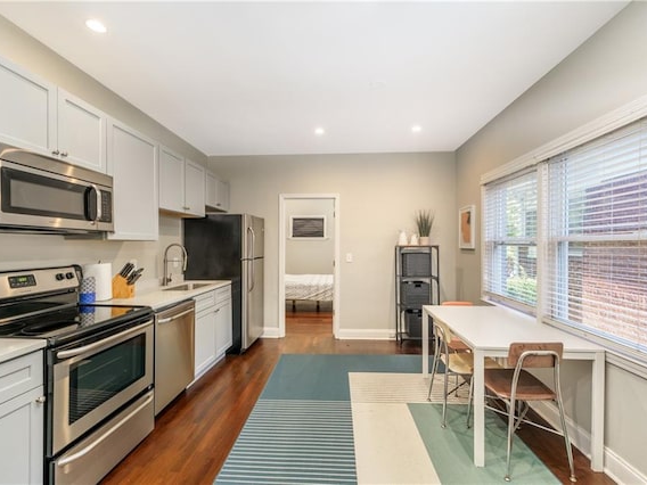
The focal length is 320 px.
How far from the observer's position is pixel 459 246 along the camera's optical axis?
4382 mm

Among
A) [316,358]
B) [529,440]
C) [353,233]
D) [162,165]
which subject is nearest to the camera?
[529,440]

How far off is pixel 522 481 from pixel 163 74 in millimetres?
3591

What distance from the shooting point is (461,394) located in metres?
2.85

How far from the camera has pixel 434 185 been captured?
4553mm

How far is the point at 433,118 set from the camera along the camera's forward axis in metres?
3.33

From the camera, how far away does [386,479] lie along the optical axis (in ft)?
5.93

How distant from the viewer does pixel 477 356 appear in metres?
1.94

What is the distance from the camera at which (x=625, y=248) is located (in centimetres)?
183

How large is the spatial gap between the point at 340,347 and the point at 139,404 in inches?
99.1

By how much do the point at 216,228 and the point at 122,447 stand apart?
2.43 meters

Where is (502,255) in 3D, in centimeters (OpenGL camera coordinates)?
(183, -14, -327)

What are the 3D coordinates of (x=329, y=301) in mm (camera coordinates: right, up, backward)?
(121, -1143, -6203)

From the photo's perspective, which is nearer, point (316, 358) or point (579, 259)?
point (579, 259)

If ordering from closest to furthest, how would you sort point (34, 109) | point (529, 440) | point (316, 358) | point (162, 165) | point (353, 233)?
1. point (34, 109)
2. point (529, 440)
3. point (162, 165)
4. point (316, 358)
5. point (353, 233)

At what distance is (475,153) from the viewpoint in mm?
3812

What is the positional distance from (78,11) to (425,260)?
404 centimetres

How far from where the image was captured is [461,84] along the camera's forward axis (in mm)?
2604

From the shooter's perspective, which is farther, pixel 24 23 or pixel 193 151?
pixel 193 151

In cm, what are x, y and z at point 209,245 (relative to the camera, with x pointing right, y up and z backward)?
(-141, -4, -392)

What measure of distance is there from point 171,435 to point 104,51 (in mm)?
2694

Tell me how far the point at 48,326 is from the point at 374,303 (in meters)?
3.67

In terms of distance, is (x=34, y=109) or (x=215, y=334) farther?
(x=215, y=334)
